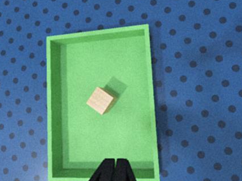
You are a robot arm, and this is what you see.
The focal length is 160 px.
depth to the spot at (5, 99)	30 centimetres
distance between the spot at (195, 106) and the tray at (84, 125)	18 centimetres
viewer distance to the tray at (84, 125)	27 centimetres
